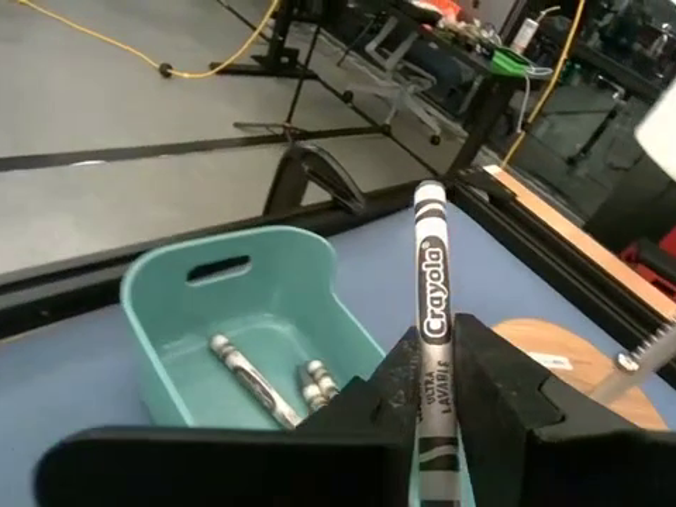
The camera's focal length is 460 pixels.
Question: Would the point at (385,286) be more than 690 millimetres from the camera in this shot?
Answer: no

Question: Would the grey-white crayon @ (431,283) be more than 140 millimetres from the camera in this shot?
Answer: no

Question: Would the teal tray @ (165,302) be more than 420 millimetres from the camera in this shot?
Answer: no

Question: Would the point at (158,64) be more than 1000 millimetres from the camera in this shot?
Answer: yes

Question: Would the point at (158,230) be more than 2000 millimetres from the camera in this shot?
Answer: no

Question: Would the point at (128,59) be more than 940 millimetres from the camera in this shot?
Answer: yes

